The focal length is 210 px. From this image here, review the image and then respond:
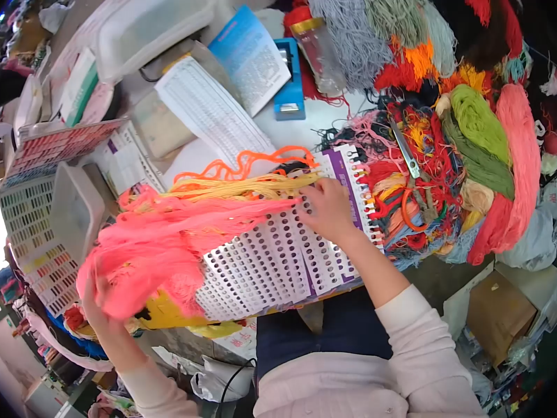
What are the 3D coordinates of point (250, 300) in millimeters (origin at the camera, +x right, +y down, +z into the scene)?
(-64, 213, 463)

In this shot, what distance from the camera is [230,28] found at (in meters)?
0.303

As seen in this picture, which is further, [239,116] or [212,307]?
[212,307]

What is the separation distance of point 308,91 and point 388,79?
160mm

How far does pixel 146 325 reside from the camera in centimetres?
62.3

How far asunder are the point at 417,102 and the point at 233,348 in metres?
1.781

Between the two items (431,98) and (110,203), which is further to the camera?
(110,203)

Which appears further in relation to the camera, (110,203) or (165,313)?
(165,313)

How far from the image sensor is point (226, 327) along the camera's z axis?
104.5 centimetres

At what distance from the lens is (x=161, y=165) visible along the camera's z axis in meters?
0.421

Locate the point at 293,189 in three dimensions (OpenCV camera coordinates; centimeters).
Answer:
(2.8, -3.6, 39.8)

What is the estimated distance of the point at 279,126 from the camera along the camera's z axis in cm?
39.3

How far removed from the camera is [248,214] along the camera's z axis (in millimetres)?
402

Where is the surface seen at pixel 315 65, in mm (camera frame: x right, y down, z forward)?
(71, -260, 323)

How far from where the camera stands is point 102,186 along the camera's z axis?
450 millimetres

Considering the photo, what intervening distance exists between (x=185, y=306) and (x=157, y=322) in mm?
241

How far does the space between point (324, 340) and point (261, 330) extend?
0.229 meters

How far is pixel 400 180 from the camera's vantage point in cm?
36.1

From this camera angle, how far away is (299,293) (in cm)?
40.8

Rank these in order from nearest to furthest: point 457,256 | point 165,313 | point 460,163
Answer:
point 460,163 < point 457,256 < point 165,313

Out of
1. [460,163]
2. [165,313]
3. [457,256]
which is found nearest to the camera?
[460,163]

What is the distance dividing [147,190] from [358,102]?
50.4 centimetres

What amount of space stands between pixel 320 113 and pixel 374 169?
150 millimetres
